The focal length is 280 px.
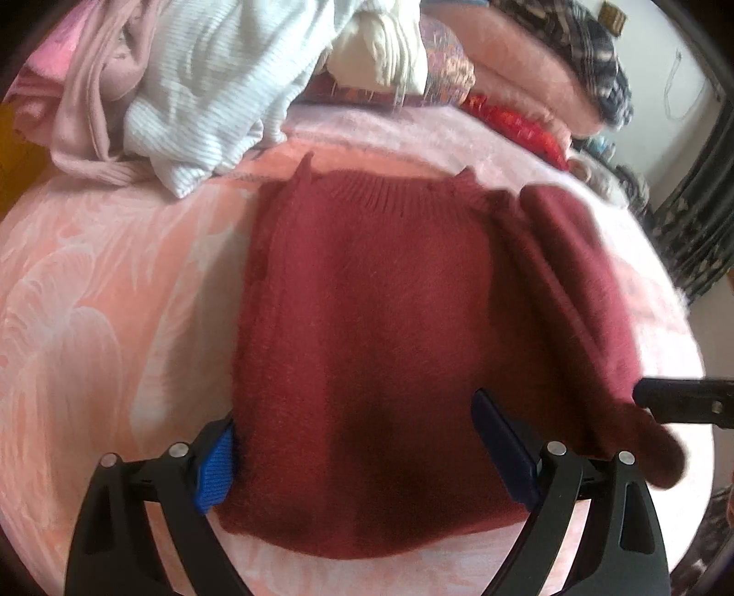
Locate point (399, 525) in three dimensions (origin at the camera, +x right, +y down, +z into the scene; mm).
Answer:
(15, 94, 97)

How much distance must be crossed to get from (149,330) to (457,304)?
19.4cm

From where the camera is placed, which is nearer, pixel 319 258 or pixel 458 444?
pixel 458 444

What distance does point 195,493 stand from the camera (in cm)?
5.5

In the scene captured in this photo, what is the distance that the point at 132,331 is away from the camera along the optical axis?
139 millimetres

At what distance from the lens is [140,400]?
0.120m

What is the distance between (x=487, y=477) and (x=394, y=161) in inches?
12.10

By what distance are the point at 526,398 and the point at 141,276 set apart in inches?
10.52

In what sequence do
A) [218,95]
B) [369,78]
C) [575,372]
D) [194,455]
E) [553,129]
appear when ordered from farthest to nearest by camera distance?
[553,129]
[369,78]
[218,95]
[575,372]
[194,455]

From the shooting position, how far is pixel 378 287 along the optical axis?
15.1cm

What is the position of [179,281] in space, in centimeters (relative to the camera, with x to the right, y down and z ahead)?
(-13.0, -2.1, 16.6)

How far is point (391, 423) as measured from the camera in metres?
0.121

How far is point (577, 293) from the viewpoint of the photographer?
0.482 ft

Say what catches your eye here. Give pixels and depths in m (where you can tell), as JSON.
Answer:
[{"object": "plaid cloth", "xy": [592, 55]}, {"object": "small dark red knit sweater", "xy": [367, 298], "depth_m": 0.146}, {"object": "pink patterned blanket", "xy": [101, 294]}]

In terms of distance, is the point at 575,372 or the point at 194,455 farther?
the point at 575,372

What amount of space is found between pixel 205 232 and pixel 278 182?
8.5cm

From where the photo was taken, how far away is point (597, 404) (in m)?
0.106

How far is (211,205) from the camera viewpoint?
0.208 meters
